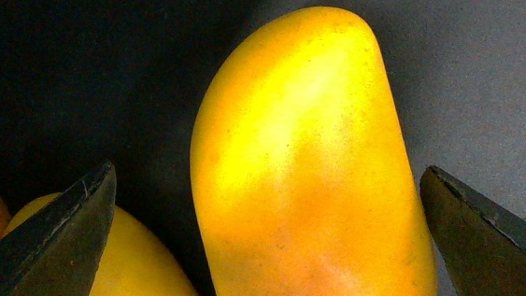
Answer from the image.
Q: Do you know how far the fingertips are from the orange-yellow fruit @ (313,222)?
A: Approximately 0.8 in.
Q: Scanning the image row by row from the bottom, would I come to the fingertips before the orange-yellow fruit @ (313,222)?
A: No.
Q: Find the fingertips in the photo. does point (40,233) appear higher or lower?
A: Lower.
